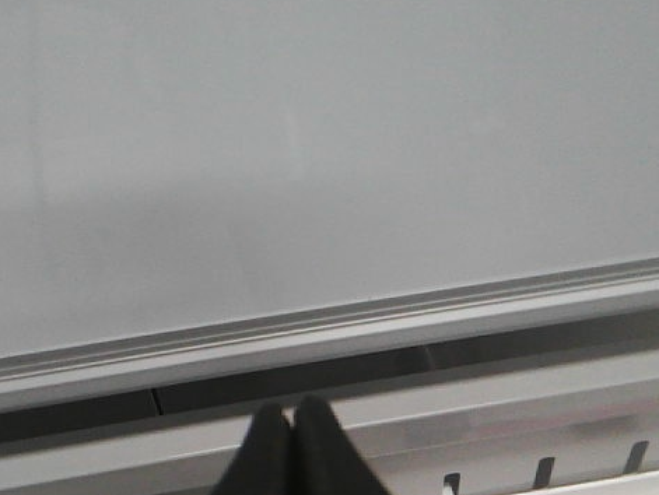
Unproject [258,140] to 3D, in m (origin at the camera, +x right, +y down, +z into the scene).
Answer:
(-0.022, -0.032, 0.208)

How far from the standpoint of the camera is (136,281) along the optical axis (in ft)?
0.716

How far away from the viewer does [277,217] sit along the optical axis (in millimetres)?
220

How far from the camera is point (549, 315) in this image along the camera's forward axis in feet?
0.745

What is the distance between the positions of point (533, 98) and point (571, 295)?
6.5 cm

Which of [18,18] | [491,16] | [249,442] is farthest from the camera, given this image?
[491,16]

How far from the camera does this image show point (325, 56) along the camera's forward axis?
0.203 m

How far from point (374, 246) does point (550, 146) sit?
0.218ft

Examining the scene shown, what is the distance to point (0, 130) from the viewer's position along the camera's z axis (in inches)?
7.25

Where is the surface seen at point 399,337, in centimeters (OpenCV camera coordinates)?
(2.3, 2.9, 22.4)

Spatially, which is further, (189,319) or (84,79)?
(189,319)

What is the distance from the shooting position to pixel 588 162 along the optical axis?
9.38 inches

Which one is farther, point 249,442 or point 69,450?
point 69,450

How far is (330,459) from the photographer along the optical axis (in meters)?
0.091

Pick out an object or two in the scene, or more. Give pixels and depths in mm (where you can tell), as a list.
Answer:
- board (260, 127): 207 mm
- slotted white rail (568, 470)

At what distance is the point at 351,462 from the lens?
91 mm

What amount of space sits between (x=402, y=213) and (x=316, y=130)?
4.2cm

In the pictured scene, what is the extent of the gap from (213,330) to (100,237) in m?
0.051
